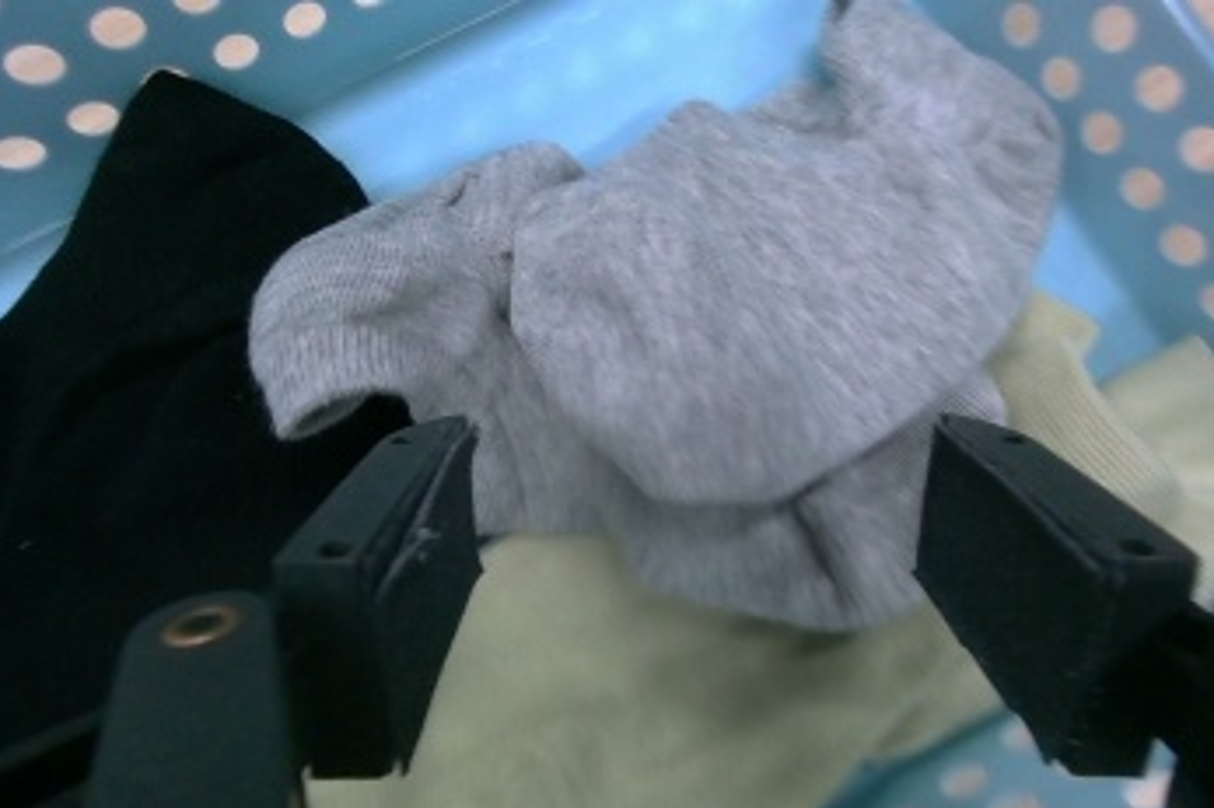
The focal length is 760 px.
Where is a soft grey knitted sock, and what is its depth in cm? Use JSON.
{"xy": [771, 274], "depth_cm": 14.0}
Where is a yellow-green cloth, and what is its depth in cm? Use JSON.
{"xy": [645, 715], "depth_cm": 14.6}
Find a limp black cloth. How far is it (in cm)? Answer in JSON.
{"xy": [99, 491], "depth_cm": 14.1}
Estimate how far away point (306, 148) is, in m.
0.158
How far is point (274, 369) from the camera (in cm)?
12.3
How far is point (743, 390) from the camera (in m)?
0.132
